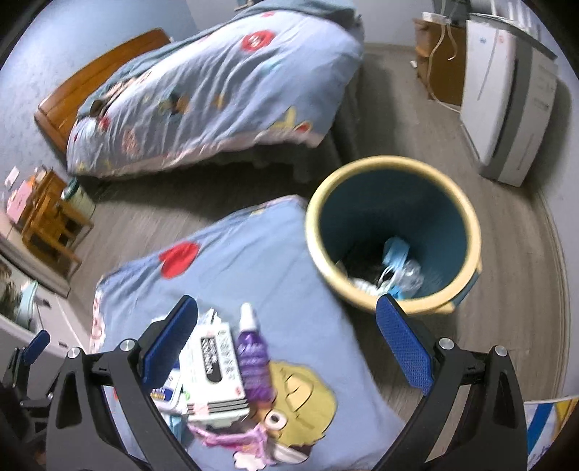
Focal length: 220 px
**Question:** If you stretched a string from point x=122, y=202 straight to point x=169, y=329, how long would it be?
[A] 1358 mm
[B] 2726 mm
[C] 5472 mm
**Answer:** A

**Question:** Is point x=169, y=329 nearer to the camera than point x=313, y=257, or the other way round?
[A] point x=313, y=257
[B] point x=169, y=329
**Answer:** B

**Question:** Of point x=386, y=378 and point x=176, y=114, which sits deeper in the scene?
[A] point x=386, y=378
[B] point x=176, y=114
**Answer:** B

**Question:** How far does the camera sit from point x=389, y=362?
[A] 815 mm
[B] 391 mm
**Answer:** B

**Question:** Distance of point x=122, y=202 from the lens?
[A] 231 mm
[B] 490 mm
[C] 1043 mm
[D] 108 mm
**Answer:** C

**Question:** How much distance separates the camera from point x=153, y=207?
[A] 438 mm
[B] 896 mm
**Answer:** B

